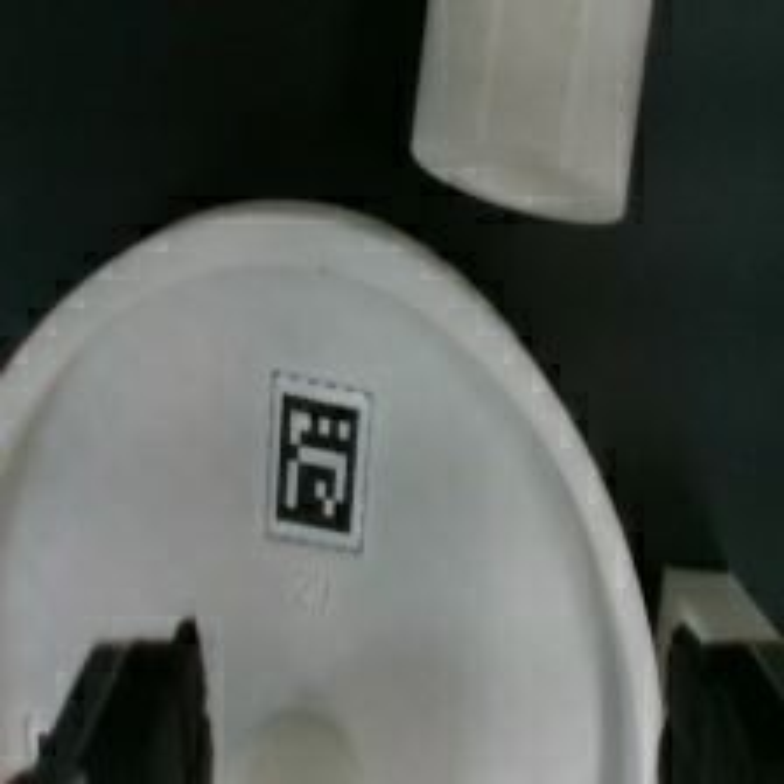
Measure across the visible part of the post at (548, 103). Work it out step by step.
Real span ≈ 4.1 cm
Opposite edges: (417, 87), (636, 115)
Span in pixels = √((636 - 417)² + (115 - 87)²) = 221 px
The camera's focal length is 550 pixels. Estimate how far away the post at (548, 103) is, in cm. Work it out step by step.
Distance = focal length · real span / span in pixels = 550 · 4.1 / 221 = 10.2 cm
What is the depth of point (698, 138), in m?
0.139
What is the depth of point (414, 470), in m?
0.144
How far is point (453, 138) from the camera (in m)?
0.106
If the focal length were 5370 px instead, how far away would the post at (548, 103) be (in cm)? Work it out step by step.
Distance = focal length · real span / span in pixels = 5370 · 4.1 / 221 = 99.6 cm
